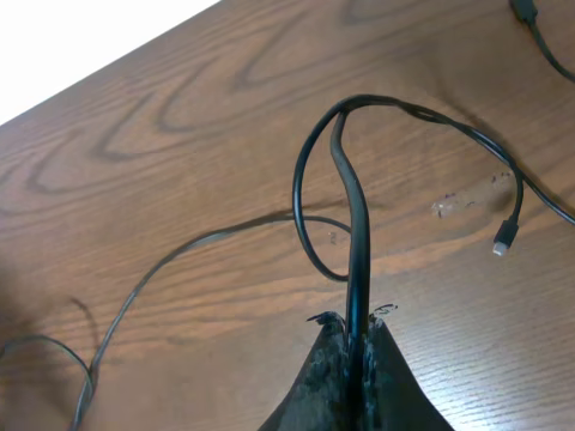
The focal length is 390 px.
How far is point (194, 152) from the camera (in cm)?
42.8
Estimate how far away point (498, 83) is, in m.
0.344
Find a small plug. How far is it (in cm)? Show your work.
Pixel: (508, 231)
Opposite edges: (496, 254), (512, 221)
Apparent size = sqrt((512 - 496)^2 + (254 - 221)^2) = 37 px
Physical size: about 3.2 cm
Depth = focal length * physical size / apparent size = 390 * 3.2 / 37 = 33.7 cm
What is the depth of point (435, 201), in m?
0.350
